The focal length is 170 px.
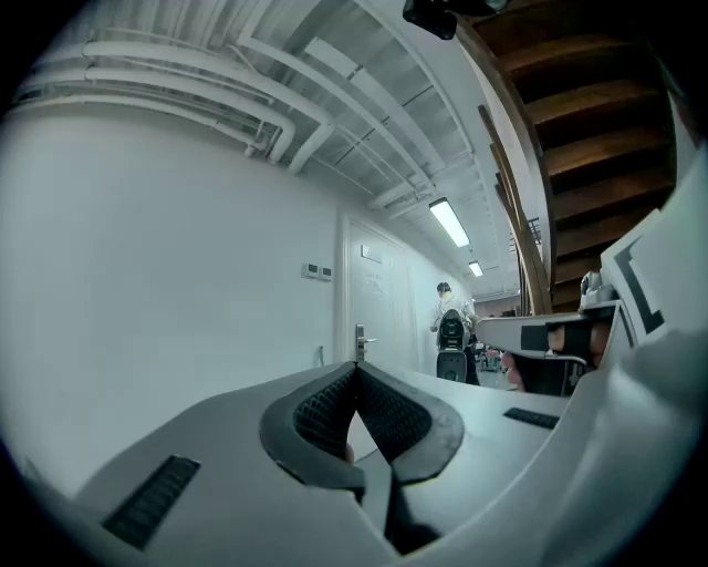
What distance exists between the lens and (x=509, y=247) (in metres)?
2.906

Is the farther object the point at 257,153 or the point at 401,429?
the point at 257,153

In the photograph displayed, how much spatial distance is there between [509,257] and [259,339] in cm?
513.4

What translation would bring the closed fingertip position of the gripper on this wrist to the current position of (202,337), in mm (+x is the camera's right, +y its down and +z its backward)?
(-718, 203, -494)

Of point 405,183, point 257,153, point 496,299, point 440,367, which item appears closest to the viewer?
point 257,153

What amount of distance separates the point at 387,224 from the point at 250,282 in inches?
67.45

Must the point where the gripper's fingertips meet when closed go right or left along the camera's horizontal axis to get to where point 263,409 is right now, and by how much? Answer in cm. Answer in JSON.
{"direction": "left", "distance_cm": 4.4}

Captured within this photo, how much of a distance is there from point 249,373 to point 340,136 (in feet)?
6.076

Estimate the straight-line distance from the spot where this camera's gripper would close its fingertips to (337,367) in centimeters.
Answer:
2.3

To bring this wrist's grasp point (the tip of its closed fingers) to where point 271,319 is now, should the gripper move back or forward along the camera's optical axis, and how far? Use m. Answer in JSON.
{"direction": "forward", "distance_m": 0.753}

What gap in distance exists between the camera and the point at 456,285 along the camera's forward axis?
3861 mm

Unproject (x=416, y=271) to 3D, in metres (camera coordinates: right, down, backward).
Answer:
(0.892, -0.156, -2.325)

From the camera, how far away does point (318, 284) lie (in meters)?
1.126

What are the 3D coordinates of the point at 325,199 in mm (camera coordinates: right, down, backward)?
(-249, -714, -1343)

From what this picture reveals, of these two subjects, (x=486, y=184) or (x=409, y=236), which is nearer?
(x=486, y=184)

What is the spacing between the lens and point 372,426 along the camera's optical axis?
0.272ft

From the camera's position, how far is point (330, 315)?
114.4 cm

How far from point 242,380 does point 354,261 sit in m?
1.160

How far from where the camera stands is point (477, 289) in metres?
5.086

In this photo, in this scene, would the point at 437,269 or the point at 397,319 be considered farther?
the point at 437,269

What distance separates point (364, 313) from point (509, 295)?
17.350 feet

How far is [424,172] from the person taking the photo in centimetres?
128.8

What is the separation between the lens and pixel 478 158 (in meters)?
1.215

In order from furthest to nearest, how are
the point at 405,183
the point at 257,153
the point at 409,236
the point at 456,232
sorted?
the point at 409,236
the point at 456,232
the point at 405,183
the point at 257,153

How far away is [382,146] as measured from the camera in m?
1.291

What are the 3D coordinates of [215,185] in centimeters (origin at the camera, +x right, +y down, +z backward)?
(-81.8, -57.1, -72.9)

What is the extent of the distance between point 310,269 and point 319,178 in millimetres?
876
